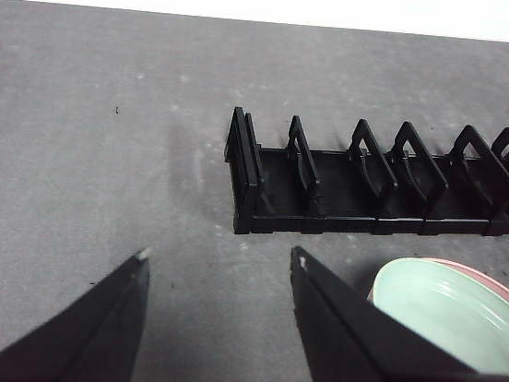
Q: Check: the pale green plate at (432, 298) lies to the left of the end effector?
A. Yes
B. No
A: B. No
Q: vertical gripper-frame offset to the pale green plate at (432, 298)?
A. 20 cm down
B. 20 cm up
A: A. 20 cm down
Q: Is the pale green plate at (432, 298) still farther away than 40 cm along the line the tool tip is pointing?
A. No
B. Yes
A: A. No
